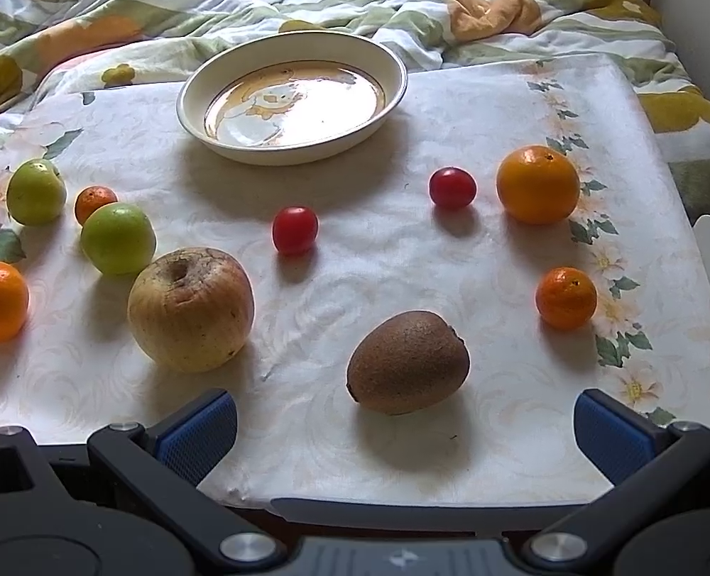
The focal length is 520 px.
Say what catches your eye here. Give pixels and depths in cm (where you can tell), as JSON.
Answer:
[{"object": "brown kiwi", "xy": [408, 362], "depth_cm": 25.3}, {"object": "small tangerine", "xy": [566, 298], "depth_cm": 28.3}, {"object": "large yellowish apple", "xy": [190, 307], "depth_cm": 25.5}, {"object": "shallow cream dish", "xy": [199, 113]}]

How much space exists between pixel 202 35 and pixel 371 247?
0.800m

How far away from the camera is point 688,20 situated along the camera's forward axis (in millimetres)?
969

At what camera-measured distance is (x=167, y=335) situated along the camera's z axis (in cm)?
25.7

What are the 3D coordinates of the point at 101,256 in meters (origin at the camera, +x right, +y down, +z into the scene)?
(-0.165, -0.019, 0.316)

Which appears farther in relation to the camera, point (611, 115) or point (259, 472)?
point (611, 115)

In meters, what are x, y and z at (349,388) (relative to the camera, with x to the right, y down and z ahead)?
(-0.003, 0.051, 0.267)

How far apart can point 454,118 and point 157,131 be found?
26.6 centimetres

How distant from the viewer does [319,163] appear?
401mm

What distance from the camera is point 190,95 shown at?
0.429 meters

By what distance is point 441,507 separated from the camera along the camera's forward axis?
0.236 meters

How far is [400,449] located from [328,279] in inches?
4.72

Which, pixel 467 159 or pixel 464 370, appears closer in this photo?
pixel 464 370

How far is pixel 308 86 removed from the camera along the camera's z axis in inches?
18.17

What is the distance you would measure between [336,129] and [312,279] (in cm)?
14.8

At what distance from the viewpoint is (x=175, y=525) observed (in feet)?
0.210

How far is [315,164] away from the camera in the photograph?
40.1 cm

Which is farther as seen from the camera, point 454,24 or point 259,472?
point 454,24
